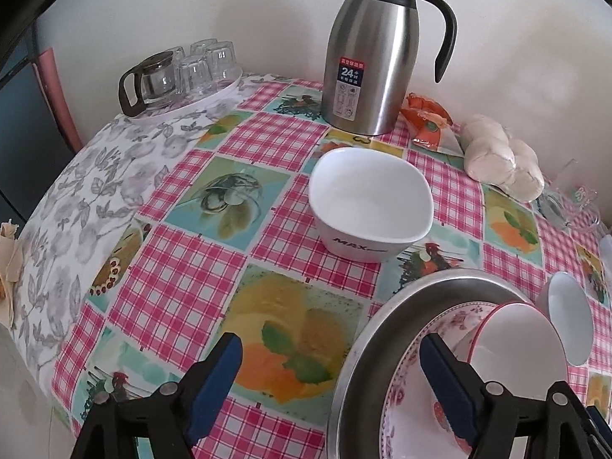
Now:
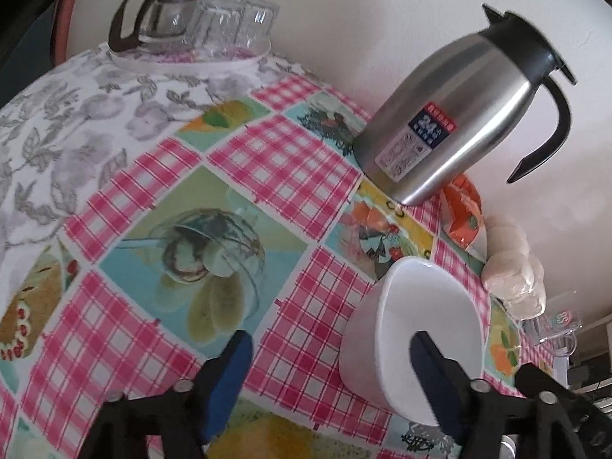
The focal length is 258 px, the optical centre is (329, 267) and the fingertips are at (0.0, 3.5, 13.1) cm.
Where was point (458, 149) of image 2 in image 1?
[386, 78]
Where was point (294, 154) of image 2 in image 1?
[273, 130]
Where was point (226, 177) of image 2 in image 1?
[231, 157]
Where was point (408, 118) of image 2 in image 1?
[336, 75]
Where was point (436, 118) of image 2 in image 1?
[349, 65]
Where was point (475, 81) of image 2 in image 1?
[366, 26]
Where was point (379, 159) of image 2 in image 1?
[335, 111]
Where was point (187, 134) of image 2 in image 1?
[201, 144]
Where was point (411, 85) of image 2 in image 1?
[331, 52]
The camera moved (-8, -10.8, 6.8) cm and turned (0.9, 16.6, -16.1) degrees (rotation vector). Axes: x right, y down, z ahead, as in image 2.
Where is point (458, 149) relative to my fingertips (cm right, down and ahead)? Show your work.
In image 1: (386, 78)
Lens distortion: noticeable, but triangulation still works here
With the camera's turn undone = (386, 78) rotated by (-0.9, -16.6, 16.1) degrees = (358, 105)
Shift in x = 358 - 458 = -100 px
Pixels from centre = 358 - 329 = 29 px
Depth = (focal length * move right - pixels from centre * move ahead) / shift = (258 * (-8) - 29 * 6.8) / (-100) = (-2064 - 197.2) / (-100) = -2261.2 / (-100) = 22.6 cm
Right of the camera ~ 13.6 cm
Down from the camera ~ -12.4 cm
From the fingertips = (right, down, depth) - fingertips = (13.6, -12.4, 22.6) - (0.0, 3.5, 13.1) = (13.6, -15.9, 9.5) cm
Between the fingers? no
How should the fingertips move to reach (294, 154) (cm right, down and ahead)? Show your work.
In image 1: (273, 130)
Lens distortion: noticeable, but triangulation still works here
With the camera's turn undone = (273, 130) rotated by (-0.9, -16.6, 16.1) degrees = (234, 101)
Shift in x = 234 - 294 = -60 px
Pixels from centre = 234 - 329 = -95 px
Depth = (focal length * move right - pixels from centre * move ahead) / shift = (258 * (-8) - (-95) * 6.8) / (-60) = (-2064 - (-646)) / (-60) = -1418 / (-60) = 23.6 cm
Right of the camera ~ -3.5 cm
Down from the camera ~ -11.1 cm
From the fingertips = (right, down, depth) - fingertips = (-3.5, -11.1, 23.6) - (0.0, 3.5, 13.1) = (-3.5, -14.6, 10.5) cm
Between the fingers? no
